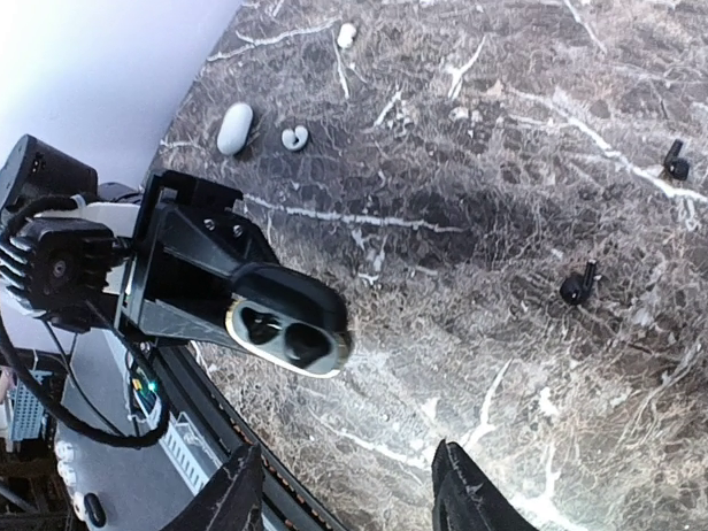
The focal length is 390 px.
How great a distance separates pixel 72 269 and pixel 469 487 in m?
0.16

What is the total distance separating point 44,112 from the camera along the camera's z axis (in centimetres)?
45.7

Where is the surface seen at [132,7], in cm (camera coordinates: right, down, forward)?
(-36.2, -42.4, 48.1)

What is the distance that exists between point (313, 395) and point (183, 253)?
181mm

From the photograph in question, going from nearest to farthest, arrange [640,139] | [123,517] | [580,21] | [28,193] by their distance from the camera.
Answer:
1. [28,193]
2. [640,139]
3. [580,21]
4. [123,517]

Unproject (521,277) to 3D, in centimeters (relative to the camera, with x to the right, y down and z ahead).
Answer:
(10.9, 0.8, 24.2)

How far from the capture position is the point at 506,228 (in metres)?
0.25

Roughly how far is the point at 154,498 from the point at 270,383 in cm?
27.0

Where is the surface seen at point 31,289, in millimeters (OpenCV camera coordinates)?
(-124, 9, 116)

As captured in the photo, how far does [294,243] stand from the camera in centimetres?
35.6

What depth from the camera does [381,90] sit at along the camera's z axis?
34.1 centimetres

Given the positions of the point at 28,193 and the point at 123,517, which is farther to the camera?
the point at 123,517

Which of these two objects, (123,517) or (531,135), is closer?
(531,135)

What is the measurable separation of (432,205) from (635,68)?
0.20 meters

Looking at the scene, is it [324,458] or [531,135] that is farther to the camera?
[324,458]

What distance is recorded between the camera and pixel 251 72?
474 millimetres

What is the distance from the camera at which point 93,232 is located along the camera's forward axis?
0.14 meters

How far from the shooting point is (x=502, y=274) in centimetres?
24.9

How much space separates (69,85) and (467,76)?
58.9cm

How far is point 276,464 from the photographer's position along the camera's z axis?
1.032 feet

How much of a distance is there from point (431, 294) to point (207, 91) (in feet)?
1.56

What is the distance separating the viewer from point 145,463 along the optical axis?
0.42 m

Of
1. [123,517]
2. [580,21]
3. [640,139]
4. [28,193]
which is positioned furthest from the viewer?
[123,517]
